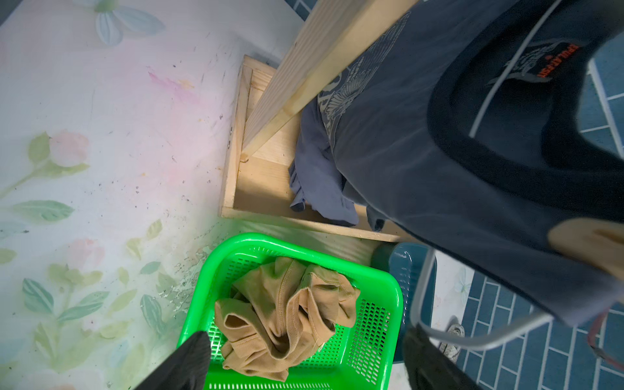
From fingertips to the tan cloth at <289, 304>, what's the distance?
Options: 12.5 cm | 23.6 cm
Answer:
23.6 cm
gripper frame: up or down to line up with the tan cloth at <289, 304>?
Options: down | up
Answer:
down
